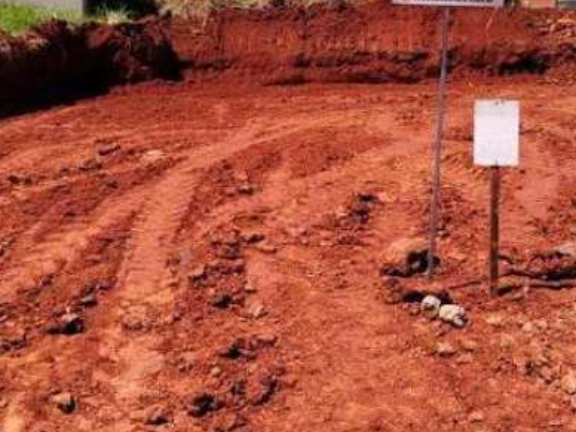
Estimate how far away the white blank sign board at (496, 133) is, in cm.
432.4
